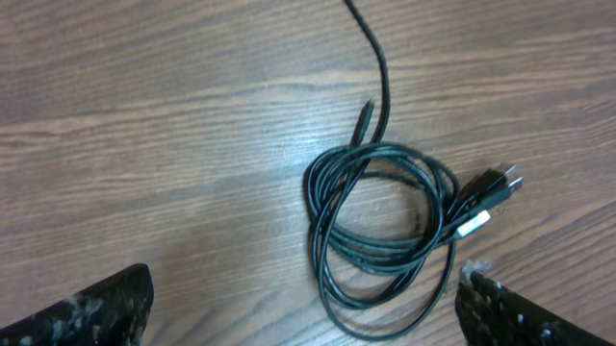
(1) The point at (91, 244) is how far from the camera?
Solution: approximately 8.8in
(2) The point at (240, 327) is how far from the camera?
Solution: approximately 9.1in
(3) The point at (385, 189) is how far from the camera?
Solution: approximately 10.2in
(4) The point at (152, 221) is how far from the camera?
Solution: approximately 9.1in
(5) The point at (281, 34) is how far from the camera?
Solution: approximately 10.3in
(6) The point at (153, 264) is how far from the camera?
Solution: approximately 9.0in
